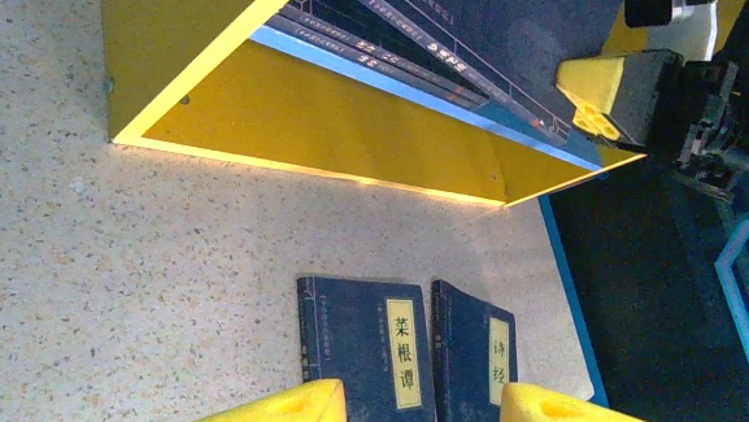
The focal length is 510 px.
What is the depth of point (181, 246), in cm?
32.4
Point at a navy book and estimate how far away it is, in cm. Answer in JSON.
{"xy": [474, 333], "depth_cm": 52.7}
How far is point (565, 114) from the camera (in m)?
0.321
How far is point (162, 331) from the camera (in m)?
0.300
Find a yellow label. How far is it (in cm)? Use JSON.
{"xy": [399, 308], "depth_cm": 45.0}
